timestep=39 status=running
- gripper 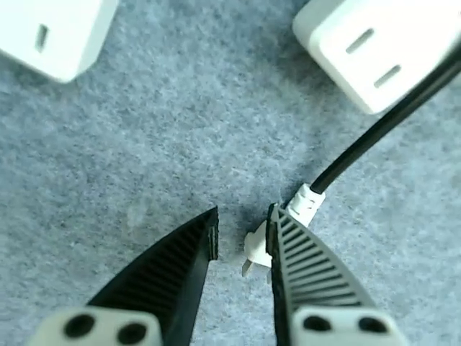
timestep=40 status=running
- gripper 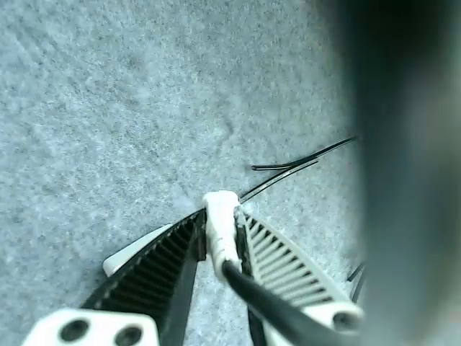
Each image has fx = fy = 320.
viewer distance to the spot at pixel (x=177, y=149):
216 mm
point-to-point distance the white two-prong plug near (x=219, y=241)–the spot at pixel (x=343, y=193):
251 mm
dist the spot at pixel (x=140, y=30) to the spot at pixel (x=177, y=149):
75 mm
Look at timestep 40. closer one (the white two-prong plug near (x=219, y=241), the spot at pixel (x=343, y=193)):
The white two-prong plug near (x=219, y=241)
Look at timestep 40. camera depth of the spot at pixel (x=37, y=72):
165 mm
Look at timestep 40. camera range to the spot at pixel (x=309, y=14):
283 mm
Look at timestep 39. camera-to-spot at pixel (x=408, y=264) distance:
151 mm
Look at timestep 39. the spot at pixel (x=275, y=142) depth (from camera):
113 mm
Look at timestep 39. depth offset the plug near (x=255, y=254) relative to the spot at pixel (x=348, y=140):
26 mm
